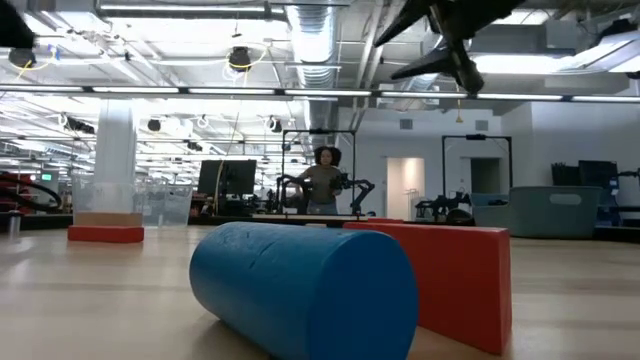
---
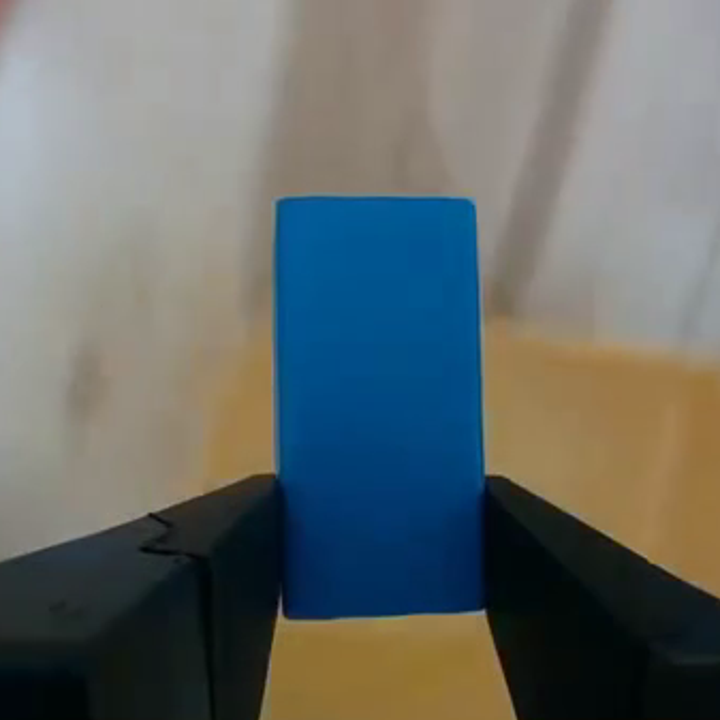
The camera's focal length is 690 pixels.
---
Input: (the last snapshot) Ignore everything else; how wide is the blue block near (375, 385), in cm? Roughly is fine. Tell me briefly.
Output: The true width of the blue block near (375, 385) is 3 cm.
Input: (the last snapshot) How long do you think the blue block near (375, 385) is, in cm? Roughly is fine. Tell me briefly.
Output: The maximum extent of the blue block near (375, 385) is roughly 6 cm.
